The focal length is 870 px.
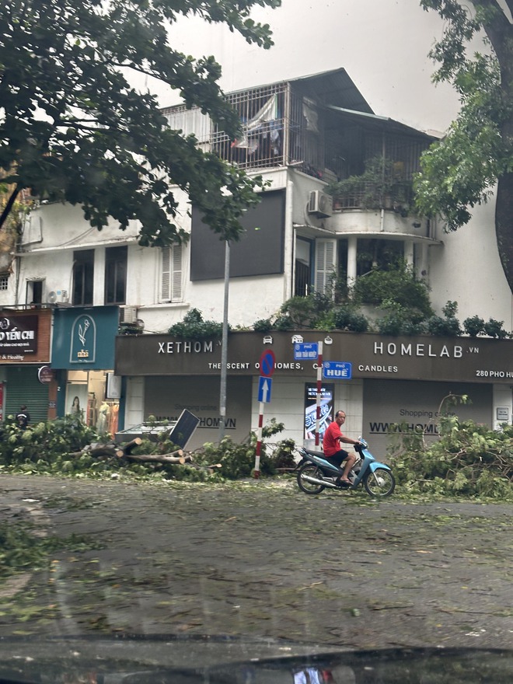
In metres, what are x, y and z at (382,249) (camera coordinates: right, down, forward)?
(4.09, -3.03, 28.38)

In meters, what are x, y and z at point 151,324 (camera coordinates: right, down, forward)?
(-3.67, -0.61, 30.36)

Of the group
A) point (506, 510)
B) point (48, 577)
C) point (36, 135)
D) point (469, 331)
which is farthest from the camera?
point (469, 331)

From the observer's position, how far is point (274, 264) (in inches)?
1081

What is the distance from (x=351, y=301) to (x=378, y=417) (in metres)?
3.81

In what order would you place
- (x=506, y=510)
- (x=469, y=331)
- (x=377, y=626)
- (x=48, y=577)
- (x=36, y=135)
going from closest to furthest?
(x=377, y=626)
(x=48, y=577)
(x=36, y=135)
(x=506, y=510)
(x=469, y=331)

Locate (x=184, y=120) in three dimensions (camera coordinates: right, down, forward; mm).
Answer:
(-2535, -7823, 30688)

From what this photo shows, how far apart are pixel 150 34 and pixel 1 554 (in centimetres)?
721

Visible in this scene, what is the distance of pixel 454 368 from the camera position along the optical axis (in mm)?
27047

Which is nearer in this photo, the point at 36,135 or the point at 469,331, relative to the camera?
the point at 36,135

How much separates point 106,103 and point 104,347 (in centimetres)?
1940

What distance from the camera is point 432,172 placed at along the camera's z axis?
81.7ft

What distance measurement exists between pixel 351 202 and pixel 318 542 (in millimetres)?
19881

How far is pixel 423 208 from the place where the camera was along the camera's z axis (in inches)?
1015

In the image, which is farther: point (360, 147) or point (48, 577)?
point (360, 147)

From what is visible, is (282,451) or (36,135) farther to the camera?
(282,451)

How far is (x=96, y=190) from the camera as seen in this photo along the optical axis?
38.0 feet

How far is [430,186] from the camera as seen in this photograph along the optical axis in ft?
82.3

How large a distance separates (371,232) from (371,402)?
5385mm

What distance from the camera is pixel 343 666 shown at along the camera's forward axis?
357cm

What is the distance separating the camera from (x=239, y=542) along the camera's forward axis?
979 centimetres

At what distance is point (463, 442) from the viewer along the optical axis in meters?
18.3

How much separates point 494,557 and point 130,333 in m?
22.7
